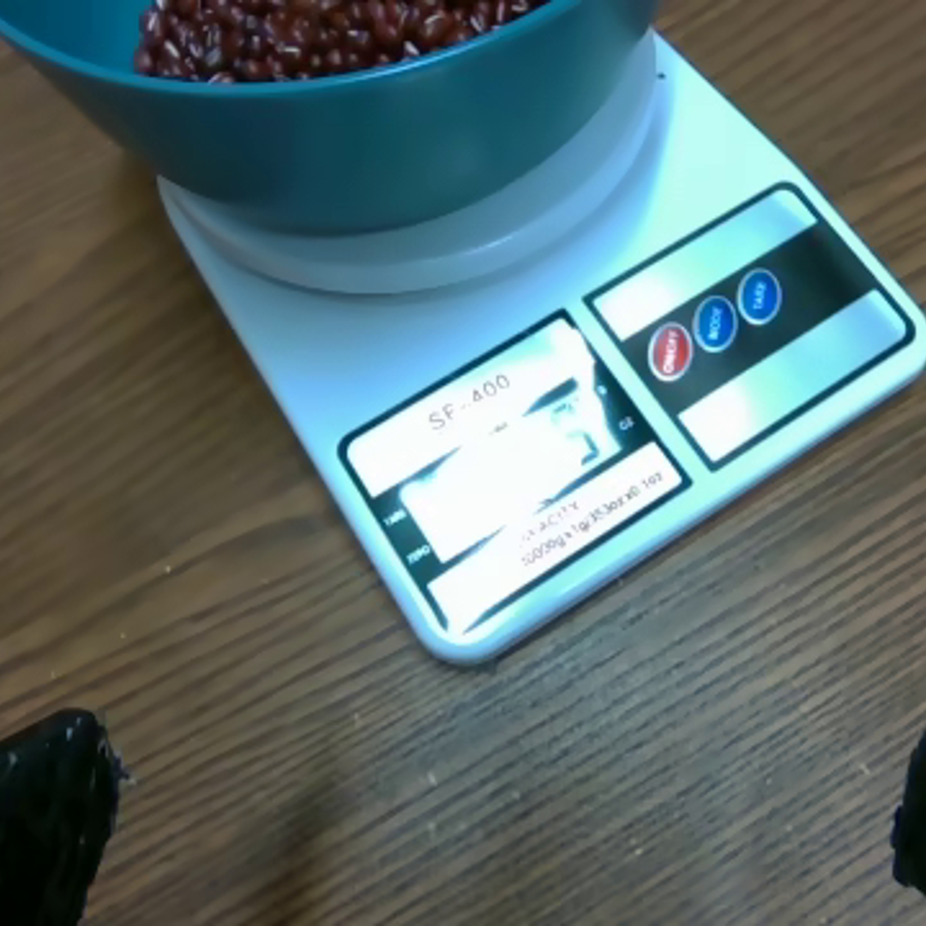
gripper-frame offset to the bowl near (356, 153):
3.2 centimetres left, 5.6 centimetres up, 9.9 centimetres forward
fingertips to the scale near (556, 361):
0.9 centimetres right, 0.3 centimetres up, 13.0 centimetres forward
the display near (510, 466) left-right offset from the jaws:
0.3 centimetres left
